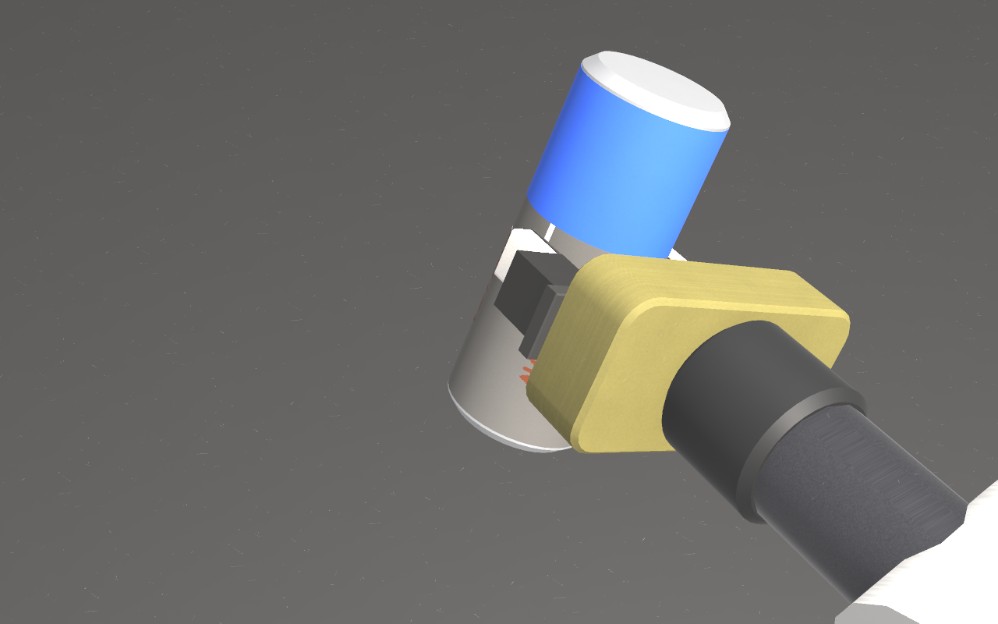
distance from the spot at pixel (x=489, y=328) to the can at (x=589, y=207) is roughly 5.9 cm
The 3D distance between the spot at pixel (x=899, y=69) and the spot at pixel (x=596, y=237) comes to 173.8 cm.
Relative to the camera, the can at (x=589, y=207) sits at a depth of 45.7 cm.
